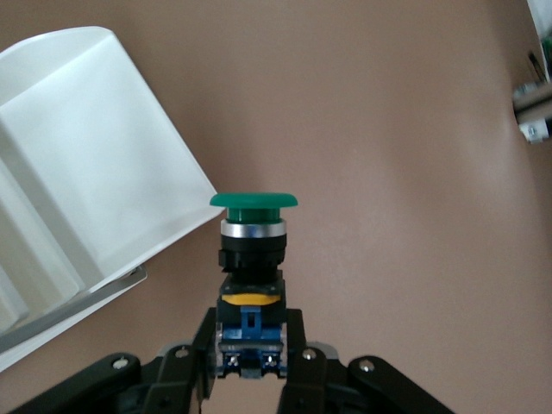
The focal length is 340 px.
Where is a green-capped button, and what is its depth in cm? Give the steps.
Pixel: (247, 207)
Edges: (253, 193), (254, 223)
Span in pixels = √((254 − 253)² + (223 − 193)²) = 30 px
True span ≈ 1.3 cm
Depth = focal length × true span / span in pixels = 340 × 1.3 / 30 = 14.7 cm
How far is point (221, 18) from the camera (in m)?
0.469
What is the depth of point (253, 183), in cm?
47.0
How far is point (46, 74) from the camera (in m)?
0.397
